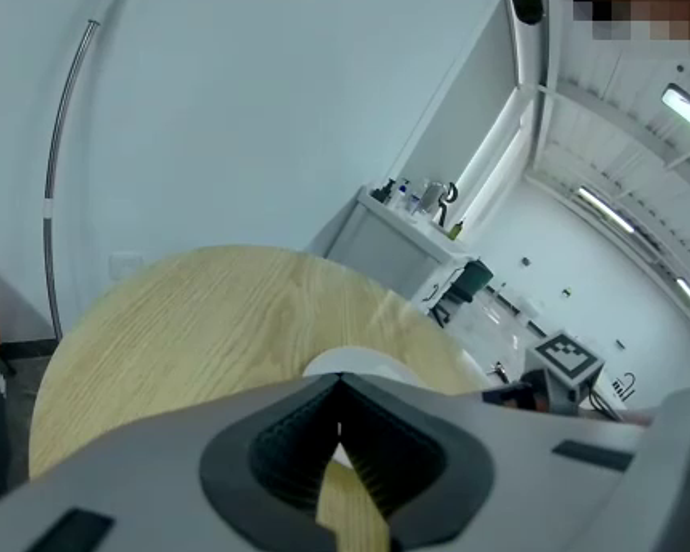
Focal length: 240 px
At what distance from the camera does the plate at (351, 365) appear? 0.28 meters
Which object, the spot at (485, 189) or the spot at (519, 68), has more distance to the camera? The spot at (485, 189)
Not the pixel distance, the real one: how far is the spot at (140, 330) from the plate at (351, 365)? 0.23 meters
